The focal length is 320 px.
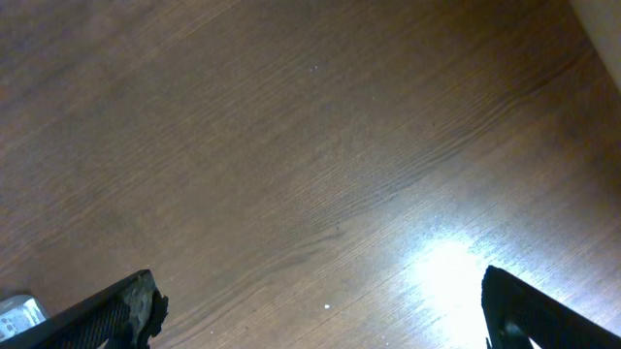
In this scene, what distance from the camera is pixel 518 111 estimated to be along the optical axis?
0.36 m

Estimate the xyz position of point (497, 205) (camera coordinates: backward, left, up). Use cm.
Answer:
(-36.6, -22.2, -3.7)

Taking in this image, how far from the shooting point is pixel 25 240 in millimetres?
328

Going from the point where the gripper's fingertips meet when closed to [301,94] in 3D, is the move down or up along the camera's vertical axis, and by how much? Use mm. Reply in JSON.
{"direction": "up", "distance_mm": 122}

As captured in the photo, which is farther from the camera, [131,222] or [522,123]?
[522,123]

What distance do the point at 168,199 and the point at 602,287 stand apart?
52.0cm

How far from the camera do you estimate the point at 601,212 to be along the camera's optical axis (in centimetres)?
37.6

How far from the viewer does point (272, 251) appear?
34.9 cm

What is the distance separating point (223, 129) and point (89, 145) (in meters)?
0.14

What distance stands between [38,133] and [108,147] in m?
0.07

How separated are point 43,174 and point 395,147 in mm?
379

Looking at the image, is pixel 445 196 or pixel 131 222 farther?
pixel 445 196

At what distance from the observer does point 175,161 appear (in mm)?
338

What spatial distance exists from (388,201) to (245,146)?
17.0 cm

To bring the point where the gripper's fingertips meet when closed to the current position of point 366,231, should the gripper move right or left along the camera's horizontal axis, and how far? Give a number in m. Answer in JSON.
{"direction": "right", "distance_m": 0.066}

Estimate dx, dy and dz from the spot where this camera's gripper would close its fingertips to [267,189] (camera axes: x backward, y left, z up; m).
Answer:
(-0.252, 0.044, 0.017)

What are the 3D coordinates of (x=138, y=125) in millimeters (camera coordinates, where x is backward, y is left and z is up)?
(-334, 181, 51)

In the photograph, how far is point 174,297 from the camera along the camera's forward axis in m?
0.34

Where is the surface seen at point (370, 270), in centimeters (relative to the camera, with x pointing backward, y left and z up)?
(-35.8, -7.1, -11.1)

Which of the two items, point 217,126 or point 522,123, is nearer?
point 217,126

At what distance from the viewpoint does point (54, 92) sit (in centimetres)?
32.7

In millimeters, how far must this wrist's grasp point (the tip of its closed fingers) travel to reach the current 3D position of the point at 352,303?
291

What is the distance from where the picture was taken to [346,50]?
1.146ft

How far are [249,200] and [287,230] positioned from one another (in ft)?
0.17

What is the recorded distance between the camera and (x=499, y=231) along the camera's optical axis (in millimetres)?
367
